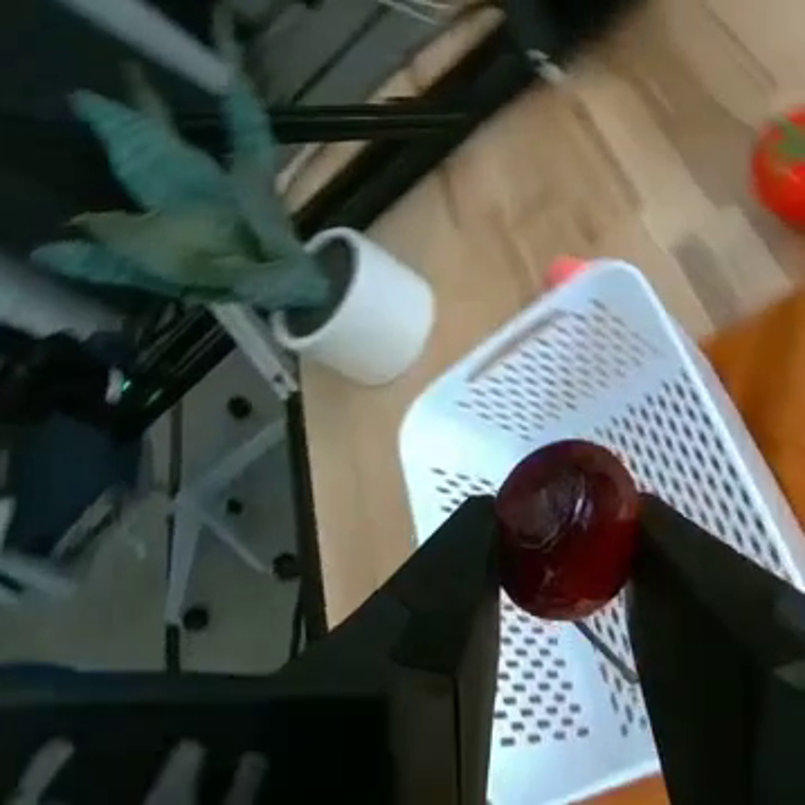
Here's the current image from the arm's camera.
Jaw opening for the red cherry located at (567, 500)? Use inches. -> 0.7 inches.
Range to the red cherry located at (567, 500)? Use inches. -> 3.6 inches.
